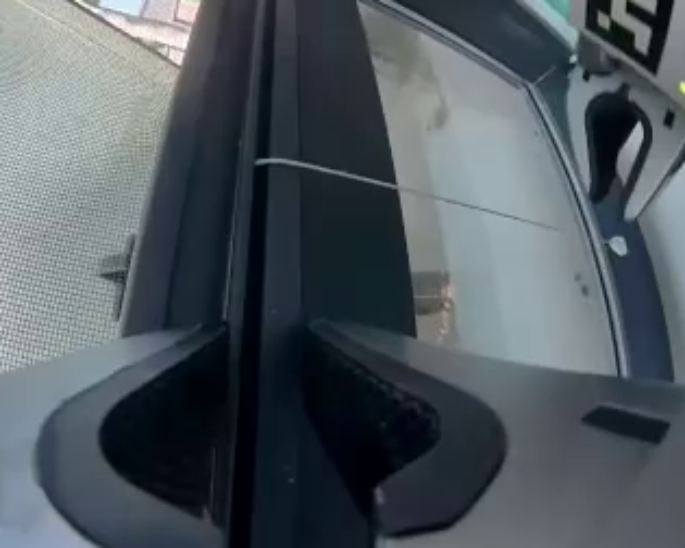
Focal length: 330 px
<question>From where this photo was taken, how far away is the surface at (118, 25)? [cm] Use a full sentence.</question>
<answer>The surface at (118, 25) has a depth from the camera of 33.7 cm.</answer>
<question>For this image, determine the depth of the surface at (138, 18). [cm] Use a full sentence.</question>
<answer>Looking through the camera, the surface at (138, 18) is about 34.0 cm away.</answer>
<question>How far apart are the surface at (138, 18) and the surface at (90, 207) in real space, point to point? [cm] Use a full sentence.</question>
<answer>The segment joining the surface at (138, 18) and the surface at (90, 207) has a length of 32.3 cm.</answer>
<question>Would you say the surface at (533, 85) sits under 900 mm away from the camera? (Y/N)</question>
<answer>Y</answer>
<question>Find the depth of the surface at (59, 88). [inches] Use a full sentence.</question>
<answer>The distance between the lens and the surface at (59, 88) is 12.0 in.</answer>
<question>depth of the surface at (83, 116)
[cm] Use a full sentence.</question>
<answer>Relative to the camera, the surface at (83, 116) sits at a depth of 34.0 cm.</answer>
